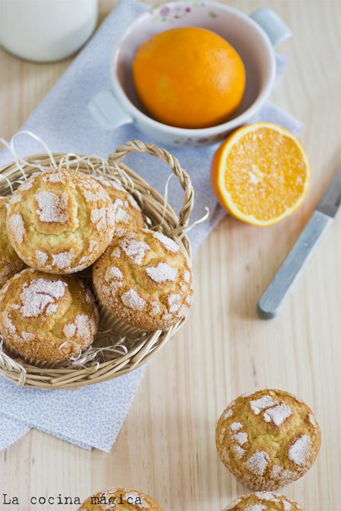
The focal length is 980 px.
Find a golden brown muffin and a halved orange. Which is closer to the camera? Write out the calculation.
Golden brown muffin: pixel (60, 221), depth ≈ 60.9 cm
Halved orange: pixel (260, 174), depth ≈ 74.1 cm
Compare the depths: 60.9 < 74.1
Closer to the camera: golden brown muffin
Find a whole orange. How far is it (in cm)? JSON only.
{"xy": [189, 77], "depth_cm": 71.4}
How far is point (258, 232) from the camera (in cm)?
75.8
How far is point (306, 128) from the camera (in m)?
0.794
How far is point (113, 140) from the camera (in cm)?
76.5
